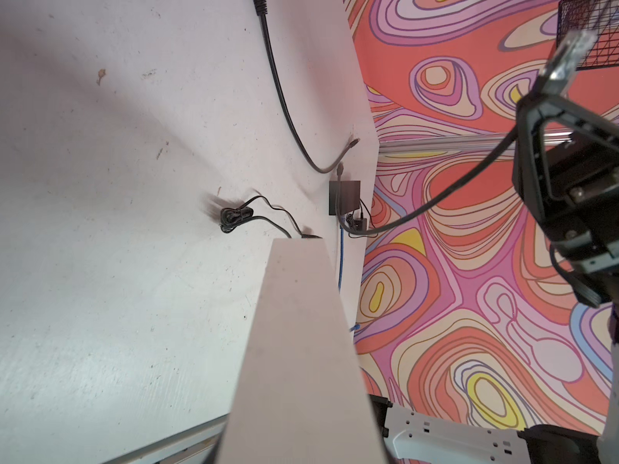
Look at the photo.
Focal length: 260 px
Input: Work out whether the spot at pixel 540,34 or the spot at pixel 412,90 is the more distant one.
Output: spot at pixel 412,90
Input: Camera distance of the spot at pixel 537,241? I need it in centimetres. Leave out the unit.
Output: 74.7
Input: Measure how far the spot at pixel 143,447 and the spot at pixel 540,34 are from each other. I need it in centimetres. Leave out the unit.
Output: 93.6
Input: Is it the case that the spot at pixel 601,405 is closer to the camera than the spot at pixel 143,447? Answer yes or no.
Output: No
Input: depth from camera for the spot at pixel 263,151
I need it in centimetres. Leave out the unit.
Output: 32.7
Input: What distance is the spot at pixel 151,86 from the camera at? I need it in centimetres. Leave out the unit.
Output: 19.1
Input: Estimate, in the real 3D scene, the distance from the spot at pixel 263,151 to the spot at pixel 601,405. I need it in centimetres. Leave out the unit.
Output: 88.9
